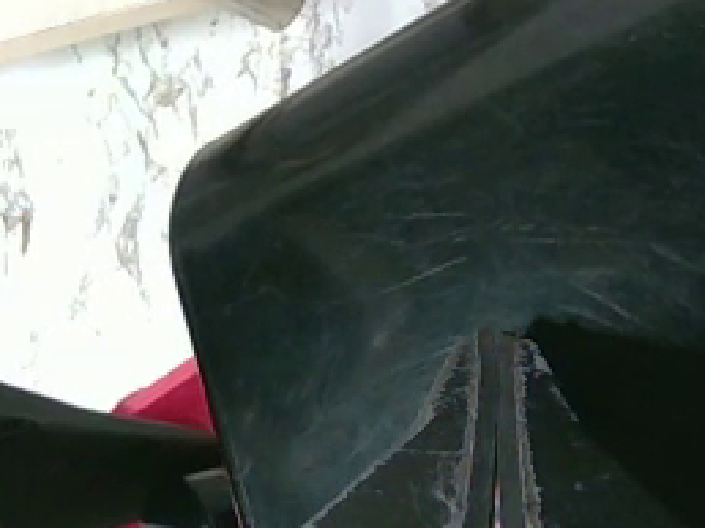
From the camera's point of view, how much farther is pixel 288,343 than pixel 665,110, in meters? Answer: 0.034 m
Looking at this photo, what's the depth of pixel 485,326, in meters? Answer: 0.158 m
How long would a straight line from pixel 665,110 to pixel 485,326 be, in meters? Answer: 0.041 m
Give me the range from the camera to pixel 648,214. (in meters) Answer: 0.145 m
Give an estimate of the distance between pixel 151,428 and pixel 648,214. (in meters) Answer: 0.150 m
